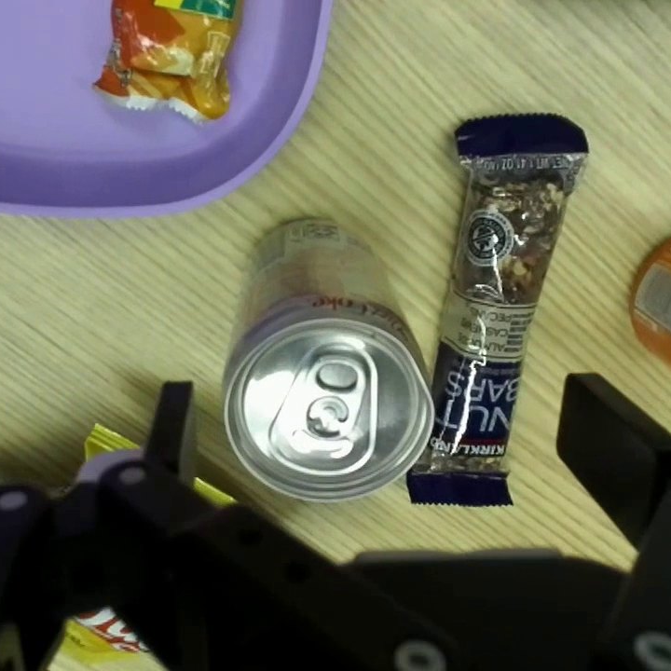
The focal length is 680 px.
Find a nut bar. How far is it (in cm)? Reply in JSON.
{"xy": [495, 308], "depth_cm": 25.0}
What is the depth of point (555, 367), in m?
0.282
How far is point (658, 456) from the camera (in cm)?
12.0
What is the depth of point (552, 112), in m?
0.245
